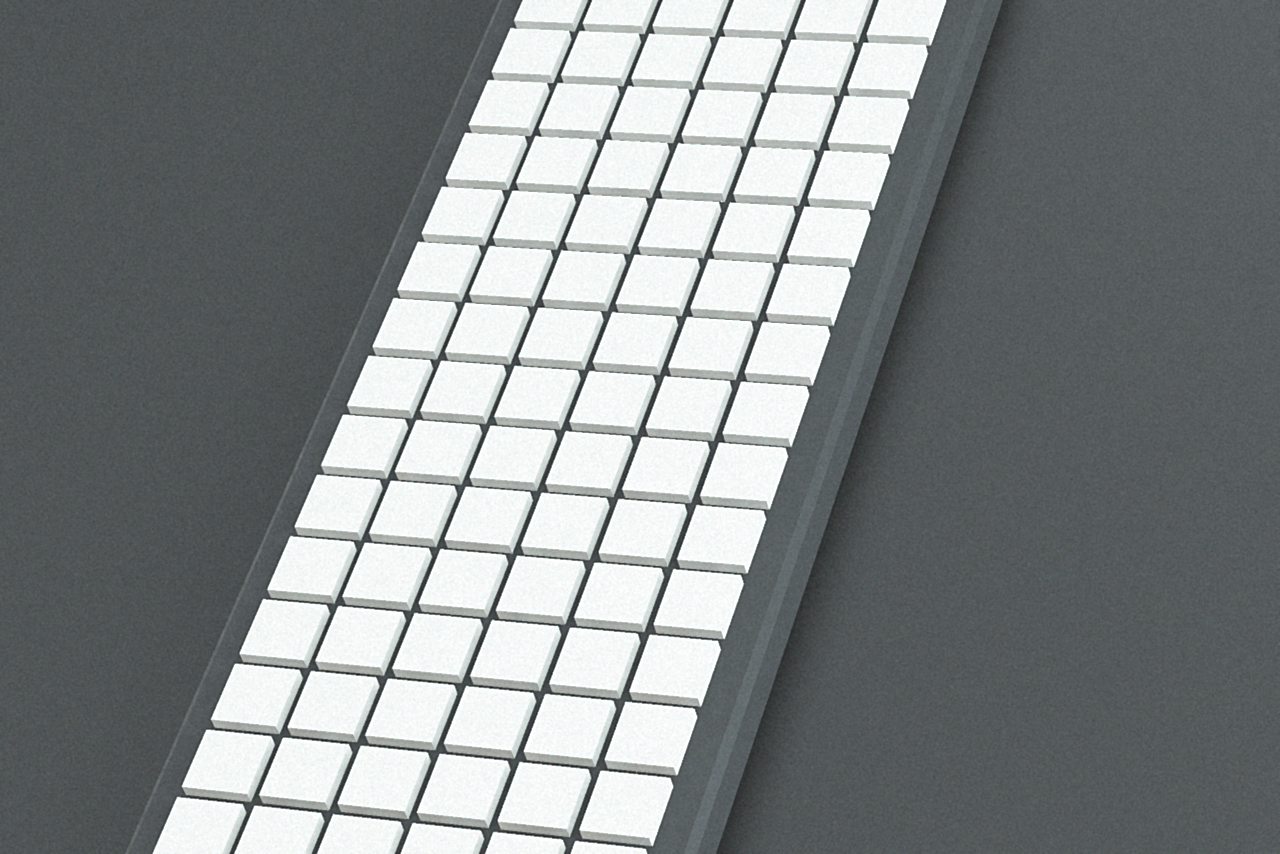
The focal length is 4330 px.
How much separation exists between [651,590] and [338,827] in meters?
0.089

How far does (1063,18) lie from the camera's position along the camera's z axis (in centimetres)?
109.1

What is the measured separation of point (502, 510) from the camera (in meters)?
0.997

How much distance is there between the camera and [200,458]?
3.458ft

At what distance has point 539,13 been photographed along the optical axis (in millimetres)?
1111

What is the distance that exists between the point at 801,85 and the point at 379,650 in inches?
7.56

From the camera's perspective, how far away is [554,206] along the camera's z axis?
1061mm

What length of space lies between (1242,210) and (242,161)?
26.4 centimetres

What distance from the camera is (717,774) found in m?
0.936

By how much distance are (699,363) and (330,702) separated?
122 mm

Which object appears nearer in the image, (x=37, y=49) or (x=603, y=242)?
(x=603, y=242)

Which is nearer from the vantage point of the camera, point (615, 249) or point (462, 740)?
point (462, 740)

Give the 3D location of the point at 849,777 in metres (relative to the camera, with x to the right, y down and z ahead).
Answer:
(0.046, 0.076, 0.944)

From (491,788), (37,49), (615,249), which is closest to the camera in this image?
(491,788)

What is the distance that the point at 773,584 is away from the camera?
3.174 ft

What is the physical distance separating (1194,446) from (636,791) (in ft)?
0.513

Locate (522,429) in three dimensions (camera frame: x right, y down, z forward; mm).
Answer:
(-27, 1, 1013)

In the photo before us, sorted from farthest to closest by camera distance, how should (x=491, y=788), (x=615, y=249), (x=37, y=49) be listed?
(x=37, y=49) → (x=615, y=249) → (x=491, y=788)

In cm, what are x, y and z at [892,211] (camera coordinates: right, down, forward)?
(6.1, -5.2, 103.8)

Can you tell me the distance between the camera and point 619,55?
1.093 m

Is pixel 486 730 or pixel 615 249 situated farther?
pixel 615 249

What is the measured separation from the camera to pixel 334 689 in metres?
0.971

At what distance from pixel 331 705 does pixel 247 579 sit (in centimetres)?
5.1
